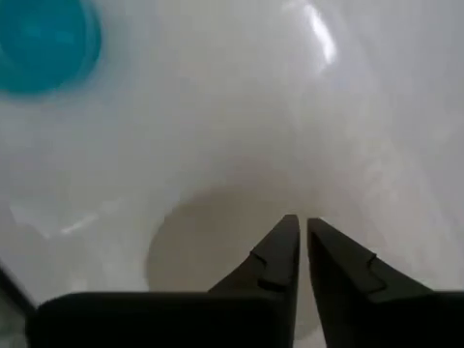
which way to nudge the arm for the blue bowl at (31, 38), left or right
Tell me briefly. Answer: Left, as far as I can tell.
Compute the up-down displacement of the blue bowl from the gripper's pointing axis in the gripper's own frame. Tell me briefly. Answer: Target offset 7.2 cm up.
How much distance separates the camera from the blue bowl? Answer in a sentence. Answer: It's 26.4 cm away.
